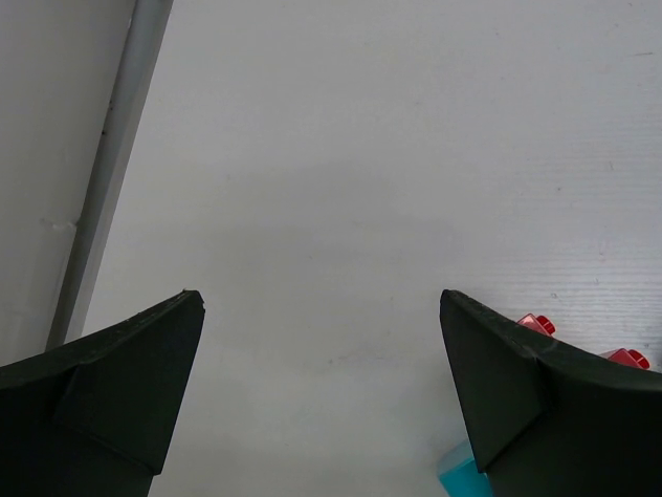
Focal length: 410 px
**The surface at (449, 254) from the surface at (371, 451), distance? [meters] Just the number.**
0.13

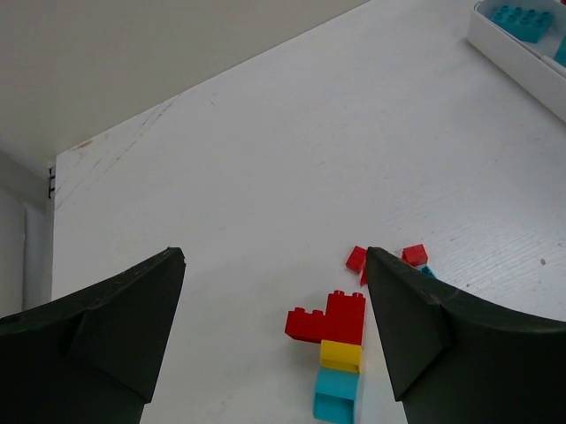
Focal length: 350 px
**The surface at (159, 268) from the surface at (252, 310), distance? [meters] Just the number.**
0.26

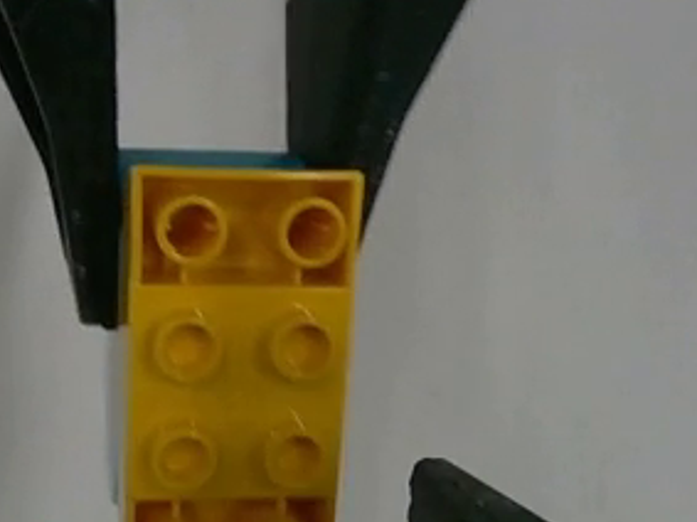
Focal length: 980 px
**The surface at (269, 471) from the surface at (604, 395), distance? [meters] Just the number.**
0.34

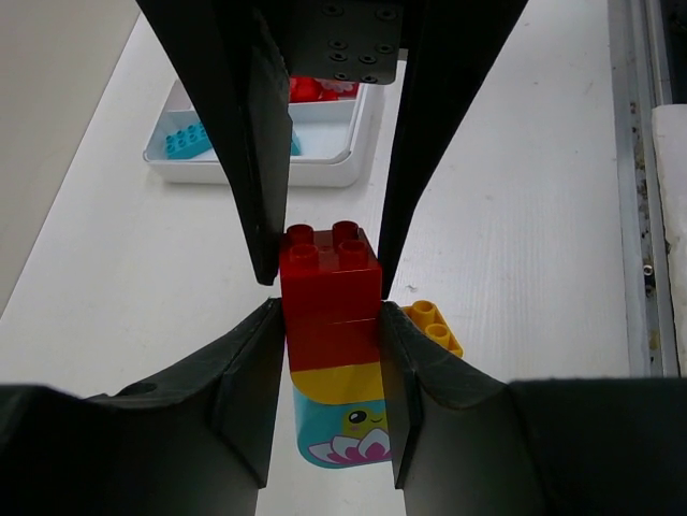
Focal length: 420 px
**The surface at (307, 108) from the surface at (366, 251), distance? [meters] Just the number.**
0.39

